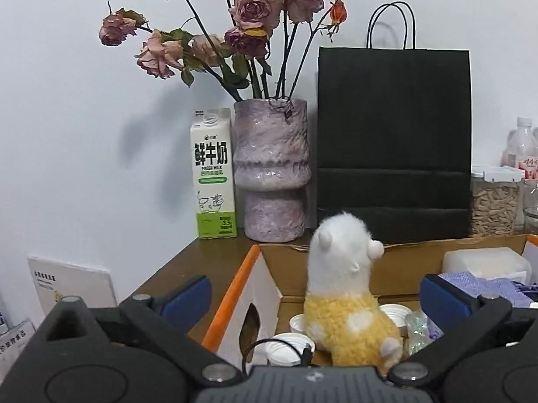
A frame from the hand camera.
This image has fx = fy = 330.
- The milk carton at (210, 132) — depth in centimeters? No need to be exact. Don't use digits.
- fifty-four centimetres
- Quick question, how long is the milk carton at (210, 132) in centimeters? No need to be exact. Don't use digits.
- twenty-three centimetres
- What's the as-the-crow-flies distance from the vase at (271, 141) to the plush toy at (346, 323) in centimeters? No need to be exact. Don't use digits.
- thirty-four centimetres
